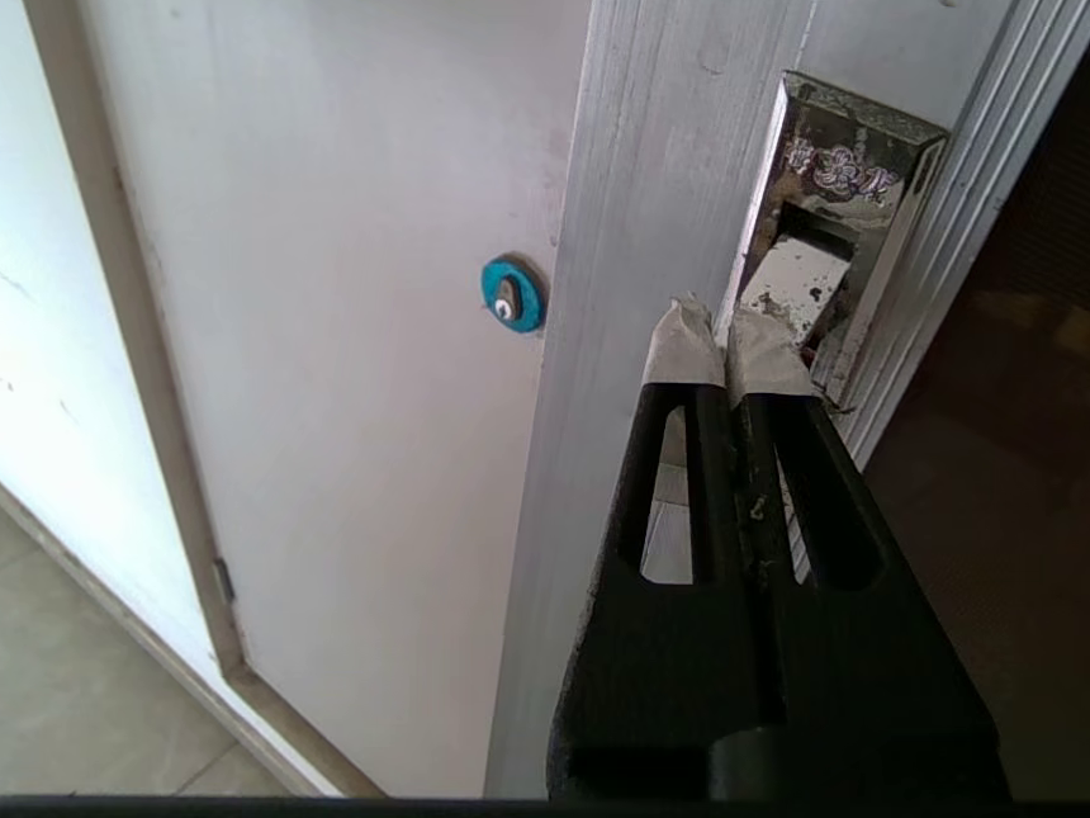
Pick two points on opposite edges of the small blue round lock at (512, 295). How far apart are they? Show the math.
Physical span ≈ 5.0 cm
Opposite edges: (500, 256), (523, 331)
Apparent span = √((523 - 500)² + (331 - 256)²) = 78 px
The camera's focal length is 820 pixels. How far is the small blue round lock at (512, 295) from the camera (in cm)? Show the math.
Depth = focal length · physical span / apparent span = 820 · 5.0 / 78 = 52.6 cm
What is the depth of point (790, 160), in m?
0.144
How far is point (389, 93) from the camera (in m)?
0.514
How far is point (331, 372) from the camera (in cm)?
70.4
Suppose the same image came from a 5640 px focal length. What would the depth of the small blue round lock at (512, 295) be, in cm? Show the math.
Depth = focal length · physical span / apparent span = 5640 · 5.0 / 78 = 361.5 cm
